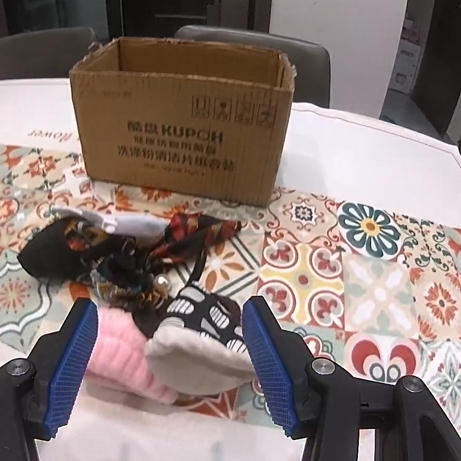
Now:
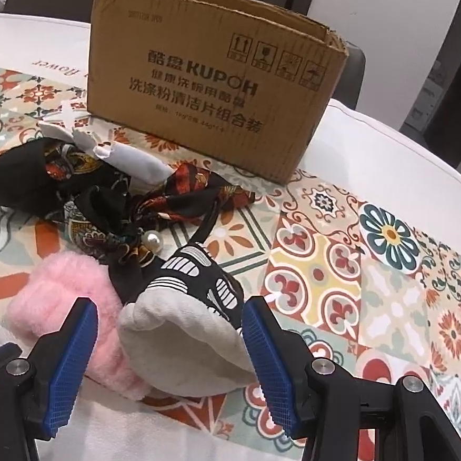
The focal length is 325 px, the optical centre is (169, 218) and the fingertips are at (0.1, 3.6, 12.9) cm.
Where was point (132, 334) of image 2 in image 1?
[155, 360]
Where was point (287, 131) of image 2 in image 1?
[256, 164]
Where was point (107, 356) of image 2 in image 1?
[142, 375]
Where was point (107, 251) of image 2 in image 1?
[129, 300]
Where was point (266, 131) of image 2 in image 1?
[239, 167]
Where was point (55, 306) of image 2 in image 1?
[97, 348]
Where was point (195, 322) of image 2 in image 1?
[192, 345]
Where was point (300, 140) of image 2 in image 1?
[270, 168]
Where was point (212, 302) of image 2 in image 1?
[204, 328]
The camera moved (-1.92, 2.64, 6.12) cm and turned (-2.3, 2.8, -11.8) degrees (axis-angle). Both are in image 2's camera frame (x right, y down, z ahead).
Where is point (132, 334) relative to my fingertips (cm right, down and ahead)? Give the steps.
Same point in image 1: (155, 360)
Lens distortion: too large to triangulate
Depth by eye ≈ 12.1 cm
Right of the camera ≈ -1.4 cm
Down from the camera ≈ 4.6 cm
Offset = (right, down, depth) − fingertips = (-1.4, 4.6, 12.1) − (0.1, 3.6, 12.9) = (-1.5, 1.0, -0.8) cm
Between the fingers? yes
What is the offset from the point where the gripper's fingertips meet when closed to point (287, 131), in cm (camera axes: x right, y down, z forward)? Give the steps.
Same point in image 1: (256, 164)
Lens distortion: too large to triangulate
Depth by eye ≈ 26.7 cm
Right of the camera ≈ 10.4 cm
Down from the camera ≈ -7.7 cm
Offset = (right, down, depth) − fingertips = (10.4, -7.7, 26.7) − (0.1, 3.6, 12.9) = (10.3, -11.3, 13.8) cm
Between the fingers? no
